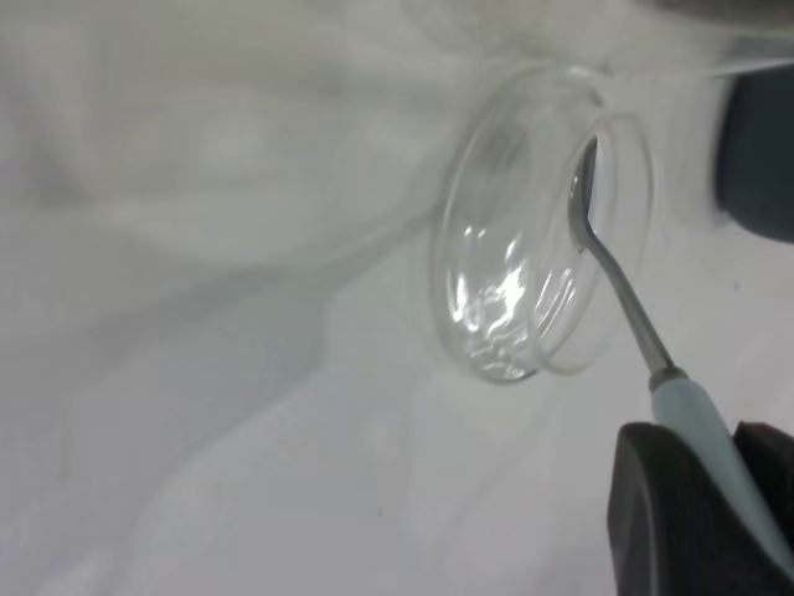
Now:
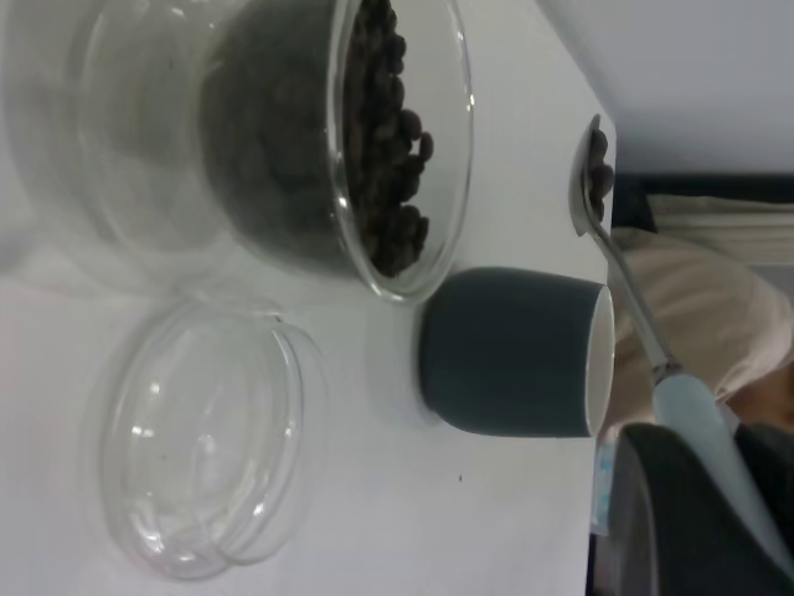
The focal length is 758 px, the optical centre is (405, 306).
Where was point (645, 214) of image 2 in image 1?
out of view
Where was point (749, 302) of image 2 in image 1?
out of view
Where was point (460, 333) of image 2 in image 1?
[774, 125]
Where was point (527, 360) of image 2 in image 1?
out of view
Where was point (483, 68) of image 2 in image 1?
out of view
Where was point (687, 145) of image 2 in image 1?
out of view
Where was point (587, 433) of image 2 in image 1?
out of view
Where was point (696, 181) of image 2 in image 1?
out of view
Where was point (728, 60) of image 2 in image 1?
out of view
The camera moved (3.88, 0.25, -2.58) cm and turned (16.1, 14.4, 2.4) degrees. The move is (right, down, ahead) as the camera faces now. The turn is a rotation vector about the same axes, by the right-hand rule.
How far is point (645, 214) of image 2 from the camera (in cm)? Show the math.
Same point in image 1: out of view, so can't triangulate
Depth by eye: about 115.9 cm
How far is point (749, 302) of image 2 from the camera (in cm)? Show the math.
Same point in image 1: out of view, so can't triangulate
Depth by eye: about 103.8 cm
